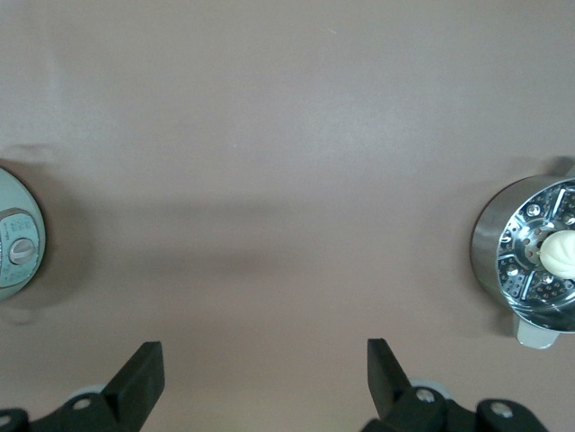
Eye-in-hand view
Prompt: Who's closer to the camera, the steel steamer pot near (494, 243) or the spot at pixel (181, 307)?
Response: Should be the steel steamer pot near (494, 243).

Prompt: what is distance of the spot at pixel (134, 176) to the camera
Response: I'd say 585 millimeters.

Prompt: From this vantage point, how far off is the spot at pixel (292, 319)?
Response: The spot at pixel (292, 319) sits about 617 millimeters away.

